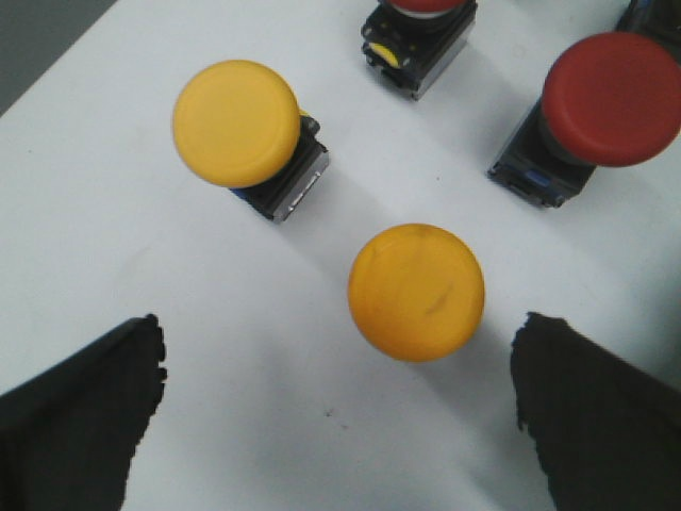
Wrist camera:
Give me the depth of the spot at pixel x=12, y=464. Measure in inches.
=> 2.6 inches
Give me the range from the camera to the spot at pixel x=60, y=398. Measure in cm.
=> 7.8 centimetres
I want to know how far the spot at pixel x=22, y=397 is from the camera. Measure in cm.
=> 7.7 centimetres
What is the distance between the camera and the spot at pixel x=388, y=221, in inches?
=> 8.7 inches
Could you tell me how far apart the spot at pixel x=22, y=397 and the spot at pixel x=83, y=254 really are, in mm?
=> 167 millimetres
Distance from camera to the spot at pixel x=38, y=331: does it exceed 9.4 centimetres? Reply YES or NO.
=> YES
